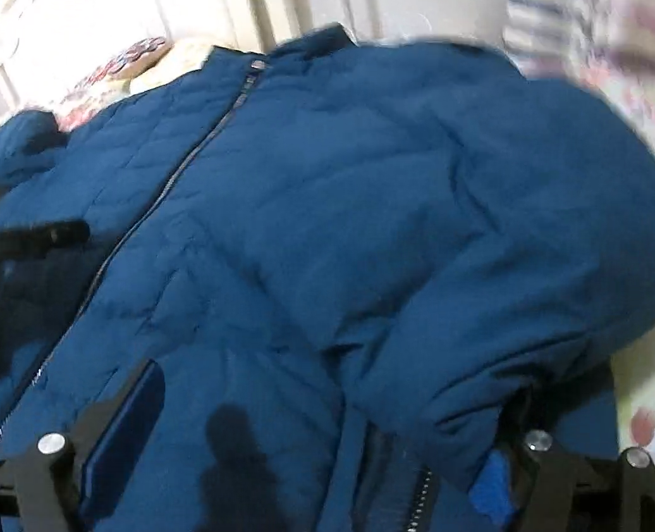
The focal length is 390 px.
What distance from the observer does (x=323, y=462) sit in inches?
4.85

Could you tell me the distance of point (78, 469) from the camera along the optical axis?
6.2 centimetres

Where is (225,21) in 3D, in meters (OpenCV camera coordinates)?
(-0.318, -0.800, 1.067)

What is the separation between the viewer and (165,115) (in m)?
0.393

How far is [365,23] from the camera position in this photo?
103.3cm

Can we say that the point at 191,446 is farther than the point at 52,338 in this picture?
No

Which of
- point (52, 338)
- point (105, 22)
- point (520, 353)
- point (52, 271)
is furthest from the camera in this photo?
point (105, 22)

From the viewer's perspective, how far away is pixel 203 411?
0.141 metres

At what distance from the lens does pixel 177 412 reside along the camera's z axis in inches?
5.57

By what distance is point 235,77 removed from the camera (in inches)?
16.28

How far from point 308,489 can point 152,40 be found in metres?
1.283

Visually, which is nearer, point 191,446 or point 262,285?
point 191,446

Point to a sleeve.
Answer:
(537, 251)

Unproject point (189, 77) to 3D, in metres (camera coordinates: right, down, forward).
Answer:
(-0.176, -0.247, 0.446)

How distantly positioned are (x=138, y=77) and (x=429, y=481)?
1153mm

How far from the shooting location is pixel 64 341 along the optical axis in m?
0.180

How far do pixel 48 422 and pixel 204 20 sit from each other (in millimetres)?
1320

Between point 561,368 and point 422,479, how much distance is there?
0.190 feet
